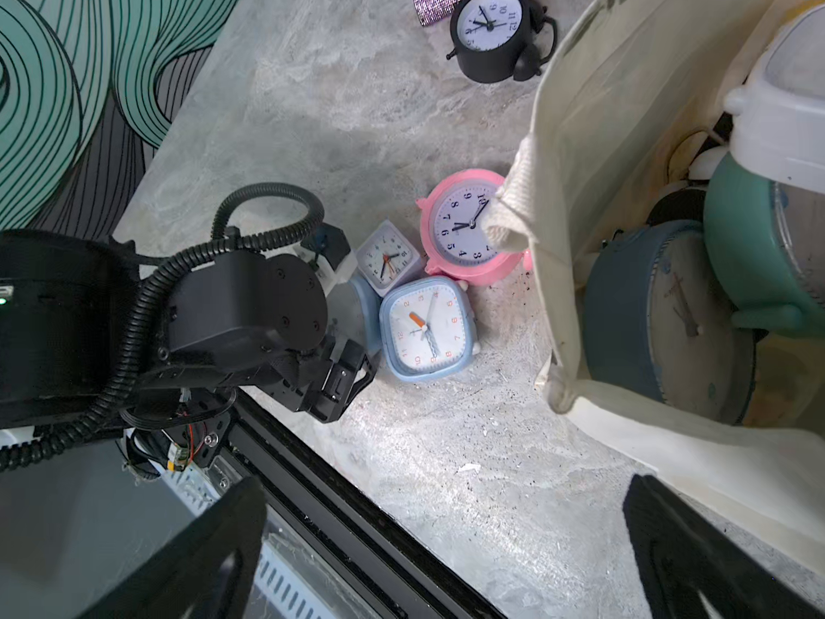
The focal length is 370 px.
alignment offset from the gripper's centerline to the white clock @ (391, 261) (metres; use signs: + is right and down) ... -0.054, 0.067
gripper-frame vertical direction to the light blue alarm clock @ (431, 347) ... down
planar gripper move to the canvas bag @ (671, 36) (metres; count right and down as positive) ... 0.116, -0.111
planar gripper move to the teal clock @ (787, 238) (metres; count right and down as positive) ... 0.173, -0.026
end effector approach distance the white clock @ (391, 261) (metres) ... 0.309
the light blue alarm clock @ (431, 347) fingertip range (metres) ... 0.266
